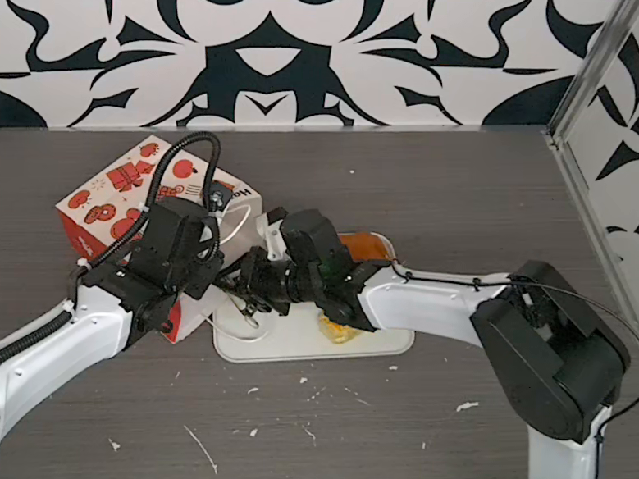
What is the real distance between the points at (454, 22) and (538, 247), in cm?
41.7
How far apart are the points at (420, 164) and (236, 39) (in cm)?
43.3
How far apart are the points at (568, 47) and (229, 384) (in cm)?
86.0
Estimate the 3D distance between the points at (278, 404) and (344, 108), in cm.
61.3
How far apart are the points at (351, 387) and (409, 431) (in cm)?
9.7
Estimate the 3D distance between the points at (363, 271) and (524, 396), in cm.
23.7
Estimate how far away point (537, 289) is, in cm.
56.9
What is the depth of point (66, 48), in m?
1.132
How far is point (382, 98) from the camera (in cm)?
122.8
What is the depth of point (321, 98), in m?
1.227
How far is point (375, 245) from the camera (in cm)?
102.8
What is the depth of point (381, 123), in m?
1.277
